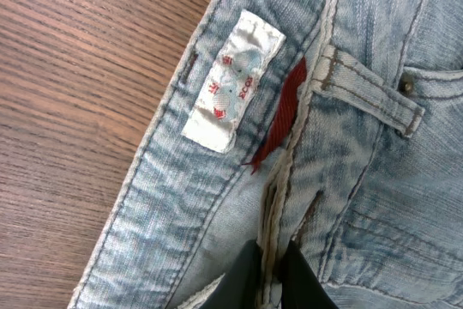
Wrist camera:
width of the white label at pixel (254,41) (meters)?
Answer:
0.018m
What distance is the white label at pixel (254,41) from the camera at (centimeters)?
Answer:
10.5cm
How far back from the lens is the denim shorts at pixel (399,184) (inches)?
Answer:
5.4in
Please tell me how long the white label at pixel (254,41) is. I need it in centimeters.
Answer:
5.3cm
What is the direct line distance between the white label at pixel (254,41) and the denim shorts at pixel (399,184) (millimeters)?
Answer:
96mm
